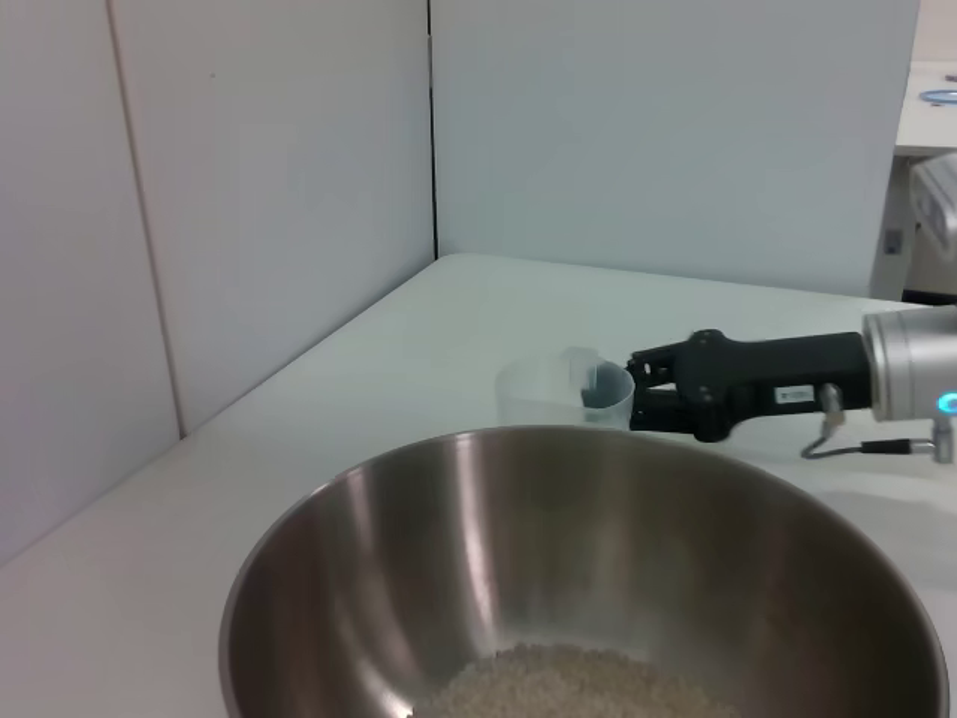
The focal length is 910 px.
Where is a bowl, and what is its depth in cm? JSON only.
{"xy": [464, 546], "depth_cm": 38.8}
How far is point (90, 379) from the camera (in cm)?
48.8
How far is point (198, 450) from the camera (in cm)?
55.1
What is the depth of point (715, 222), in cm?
79.4
